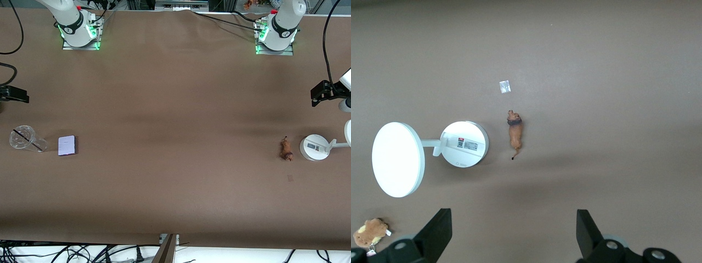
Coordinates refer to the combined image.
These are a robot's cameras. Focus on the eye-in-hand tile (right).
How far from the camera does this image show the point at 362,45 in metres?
0.555

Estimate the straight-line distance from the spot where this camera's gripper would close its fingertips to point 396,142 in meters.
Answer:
0.259

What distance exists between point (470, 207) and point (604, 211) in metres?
0.362

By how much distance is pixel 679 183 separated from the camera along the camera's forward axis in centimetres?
55.2

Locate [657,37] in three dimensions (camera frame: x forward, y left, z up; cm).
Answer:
(52.3, -32.1, 23.8)

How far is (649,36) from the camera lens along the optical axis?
1.718ft

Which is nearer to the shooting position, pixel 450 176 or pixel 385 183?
pixel 385 183

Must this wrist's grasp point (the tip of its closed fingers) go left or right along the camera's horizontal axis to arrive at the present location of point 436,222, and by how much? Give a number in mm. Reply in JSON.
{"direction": "left", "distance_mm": 45}

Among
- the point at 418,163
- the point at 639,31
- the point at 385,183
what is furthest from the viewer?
the point at 639,31

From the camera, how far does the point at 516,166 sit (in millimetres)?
566

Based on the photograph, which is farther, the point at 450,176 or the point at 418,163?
the point at 450,176

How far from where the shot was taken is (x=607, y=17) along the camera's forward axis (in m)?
0.523

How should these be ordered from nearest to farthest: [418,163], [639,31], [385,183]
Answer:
[418,163], [385,183], [639,31]

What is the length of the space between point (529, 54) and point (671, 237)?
612 millimetres

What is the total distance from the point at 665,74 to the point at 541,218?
0.491 metres

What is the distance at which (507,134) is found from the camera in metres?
0.560

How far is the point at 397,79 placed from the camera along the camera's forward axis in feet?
1.831

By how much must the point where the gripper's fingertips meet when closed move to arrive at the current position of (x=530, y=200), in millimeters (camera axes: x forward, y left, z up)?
(408, -17, -118)

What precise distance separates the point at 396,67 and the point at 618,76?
1.894 feet

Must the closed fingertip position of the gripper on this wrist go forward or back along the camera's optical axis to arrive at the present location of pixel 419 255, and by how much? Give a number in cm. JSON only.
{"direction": "back", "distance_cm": 6.9}

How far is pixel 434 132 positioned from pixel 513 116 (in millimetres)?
235

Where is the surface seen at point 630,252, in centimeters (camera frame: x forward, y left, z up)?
(10.4, -5.1, -5.9)

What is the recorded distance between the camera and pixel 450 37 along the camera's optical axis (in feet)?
1.782

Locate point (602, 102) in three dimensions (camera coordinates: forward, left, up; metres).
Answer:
(0.542, -0.191, 0.080)

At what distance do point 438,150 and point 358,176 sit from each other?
325 millimetres

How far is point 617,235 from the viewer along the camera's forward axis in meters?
0.571
